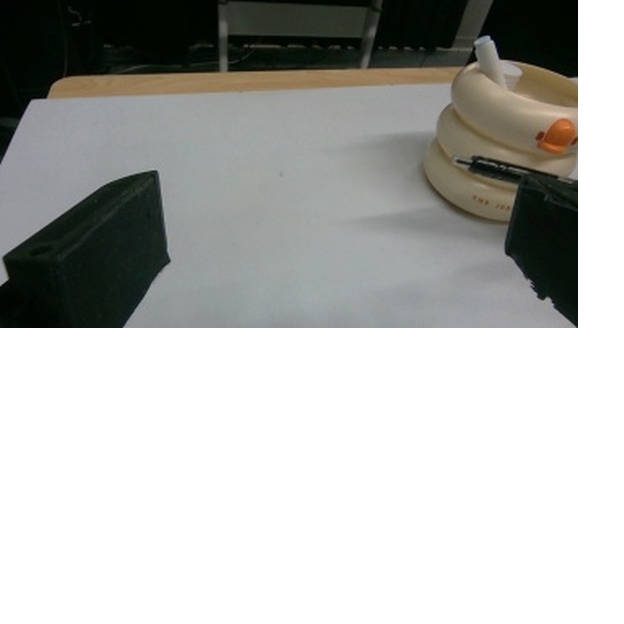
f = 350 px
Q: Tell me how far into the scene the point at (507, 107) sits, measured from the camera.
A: About 0.222 m.
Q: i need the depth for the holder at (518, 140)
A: About 0.223 m.
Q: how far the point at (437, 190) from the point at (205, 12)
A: About 1.768 m.
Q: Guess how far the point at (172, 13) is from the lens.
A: About 1.548 m.
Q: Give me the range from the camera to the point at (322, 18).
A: About 1.721 m.
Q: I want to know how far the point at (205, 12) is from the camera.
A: About 1.786 m.
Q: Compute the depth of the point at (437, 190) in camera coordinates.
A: About 0.293 m.
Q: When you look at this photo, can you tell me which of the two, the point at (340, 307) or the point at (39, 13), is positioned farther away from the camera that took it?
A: The point at (39, 13).
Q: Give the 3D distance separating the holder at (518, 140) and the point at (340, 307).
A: About 0.157 m.
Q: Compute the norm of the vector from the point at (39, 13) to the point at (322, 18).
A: About 1.134 m.
